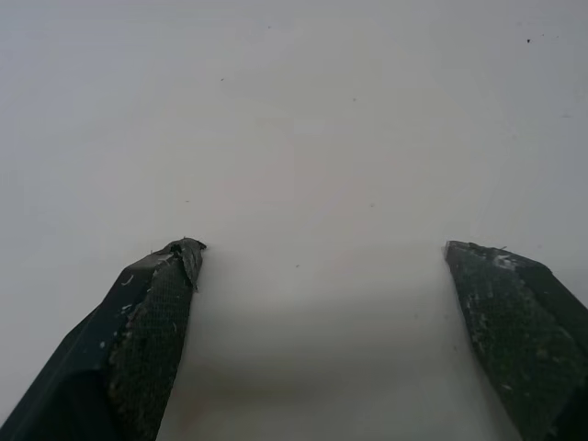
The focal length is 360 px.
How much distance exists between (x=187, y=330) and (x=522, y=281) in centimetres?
7.8

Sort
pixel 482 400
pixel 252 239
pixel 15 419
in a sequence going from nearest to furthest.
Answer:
pixel 15 419 → pixel 482 400 → pixel 252 239

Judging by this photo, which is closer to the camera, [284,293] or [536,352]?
[536,352]

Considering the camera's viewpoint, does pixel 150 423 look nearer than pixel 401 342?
Yes

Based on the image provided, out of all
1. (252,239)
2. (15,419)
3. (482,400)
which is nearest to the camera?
(15,419)

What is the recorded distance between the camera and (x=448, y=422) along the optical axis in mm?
84

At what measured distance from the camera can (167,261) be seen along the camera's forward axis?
84 millimetres

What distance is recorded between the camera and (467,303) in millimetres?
86

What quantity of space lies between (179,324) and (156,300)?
15 mm

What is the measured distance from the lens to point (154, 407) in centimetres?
7.2

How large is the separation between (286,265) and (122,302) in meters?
0.047

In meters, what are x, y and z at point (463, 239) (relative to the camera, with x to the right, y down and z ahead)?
(0.049, 0.004, 0.104)

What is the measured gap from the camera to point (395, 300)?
0.097 metres

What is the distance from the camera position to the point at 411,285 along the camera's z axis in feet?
0.325

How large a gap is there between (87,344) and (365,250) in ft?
0.234

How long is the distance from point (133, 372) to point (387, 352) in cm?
5.9

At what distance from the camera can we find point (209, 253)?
0.106 meters

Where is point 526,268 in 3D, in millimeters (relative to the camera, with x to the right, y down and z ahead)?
(47, 9, 73)

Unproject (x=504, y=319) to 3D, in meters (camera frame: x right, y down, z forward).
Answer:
(0.042, 0.019, 0.073)

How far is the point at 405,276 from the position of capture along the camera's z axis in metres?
0.100

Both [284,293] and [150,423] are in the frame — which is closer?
[150,423]

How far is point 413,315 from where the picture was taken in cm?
9.5

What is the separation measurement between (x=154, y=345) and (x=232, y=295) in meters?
0.031
